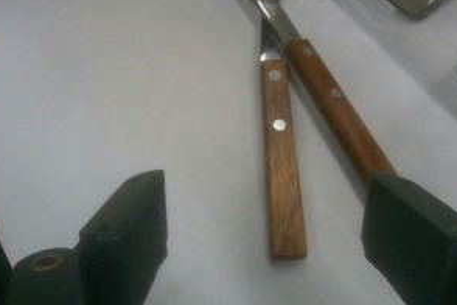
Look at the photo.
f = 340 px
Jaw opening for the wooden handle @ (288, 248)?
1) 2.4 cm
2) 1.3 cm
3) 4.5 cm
2
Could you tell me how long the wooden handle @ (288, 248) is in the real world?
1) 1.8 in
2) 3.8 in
2
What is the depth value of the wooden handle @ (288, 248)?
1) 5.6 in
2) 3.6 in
1
